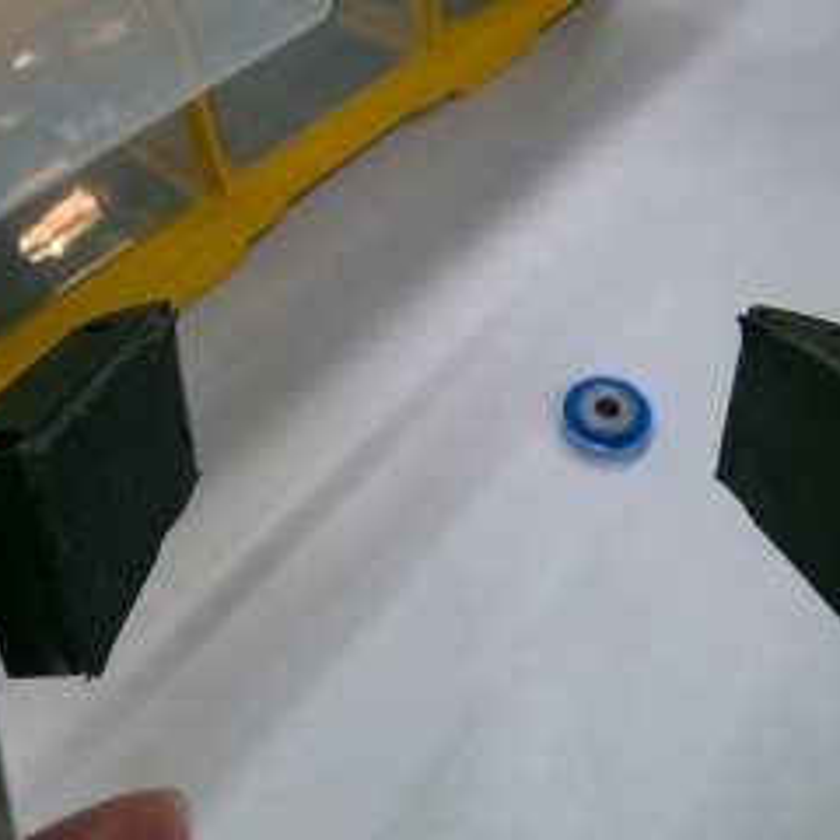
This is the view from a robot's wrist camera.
Determine the physical width of the blue disc at (607, 411).
1. 3cm
2. 1cm
1.
The blue disc at (607, 411) — depth?
1. 47cm
2. 13cm
3. 25cm
3.
